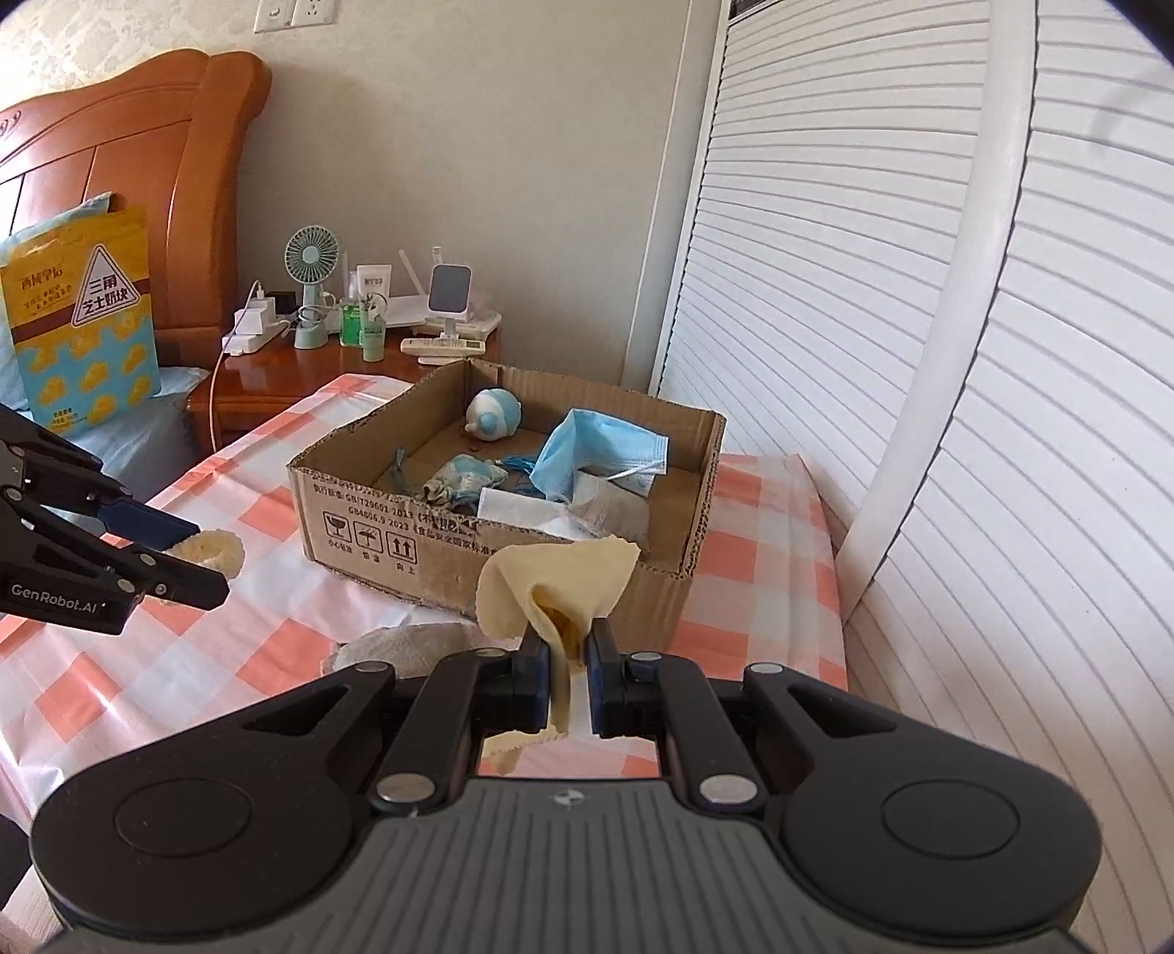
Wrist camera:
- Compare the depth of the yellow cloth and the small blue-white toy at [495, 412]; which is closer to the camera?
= yellow cloth
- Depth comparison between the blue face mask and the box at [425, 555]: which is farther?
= blue face mask
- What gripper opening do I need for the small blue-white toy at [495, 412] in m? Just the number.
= 0.048
